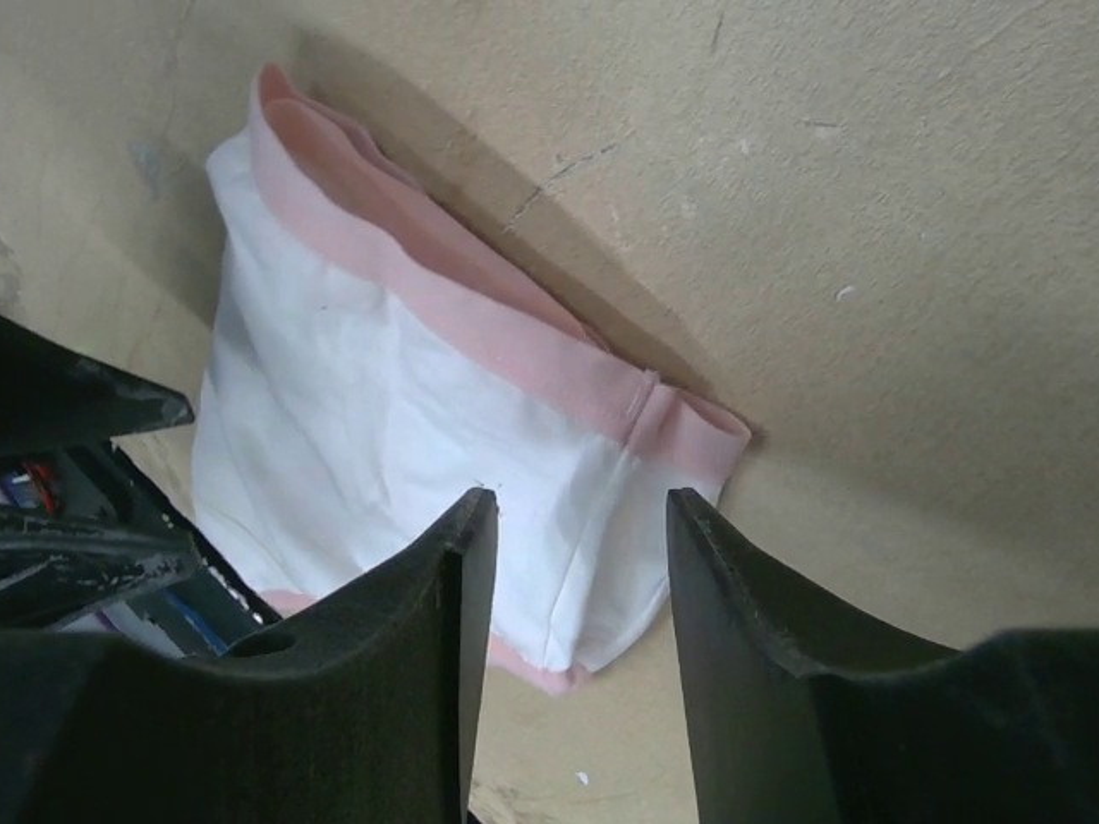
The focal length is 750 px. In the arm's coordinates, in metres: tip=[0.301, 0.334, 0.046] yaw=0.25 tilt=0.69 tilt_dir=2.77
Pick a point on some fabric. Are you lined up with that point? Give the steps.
Fabric: pixel (411, 385)
Where the gripper would land if lowered vertically: (613, 472)
Offset right in the image ~ -0.050 m
Offset up in the image ~ 0.011 m
Image right, in the arm's axes = (cos(yaw), sin(yaw)) = (cos(0.25), sin(0.25)) = (0.969, 0.247)
Image up, in the arm's axes = (-sin(yaw), cos(yaw)) = (-0.247, 0.969)
Move = offset right * image right + offset up * image up = -0.050 * (0.969, 0.247) + 0.011 * (-0.247, 0.969) = (-0.051, -0.002) m
Goal = tip + move = (0.301, 0.334) + (-0.051, -0.002) = (0.250, 0.332) m
Length of the move = sqrt((-0.051)**2 + (-0.002)**2) = 0.051 m
Lined up (within 0.02 m)? 0.051 >= 0.02, so no
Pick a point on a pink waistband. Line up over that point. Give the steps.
Pink waistband: pixel (349, 205)
Where the gripper would land if lowered vertically: (613, 472)
Offset right in the image ~ -0.063 m
Offset up in the image ~ 0.050 m
Image right, in the arm's axes = (cos(yaw), sin(yaw)) = (cos(0.25), sin(0.25)) = (0.969, 0.247)
Image up, in the arm's axes = (-sin(yaw), cos(yaw)) = (-0.247, 0.969)
Move = offset right * image right + offset up * image up = -0.063 * (0.969, 0.247) + 0.050 * (-0.247, 0.969) = (-0.073, 0.033) m
Goal = tip + move = (0.301, 0.334) + (-0.073, 0.033) = (0.228, 0.367) m
Length of the move = sqrt((-0.073)**2 + 0.033**2) = 0.080 m
Lined up to begin with (within 0.02 m)? 0.080 >= 0.02, so no
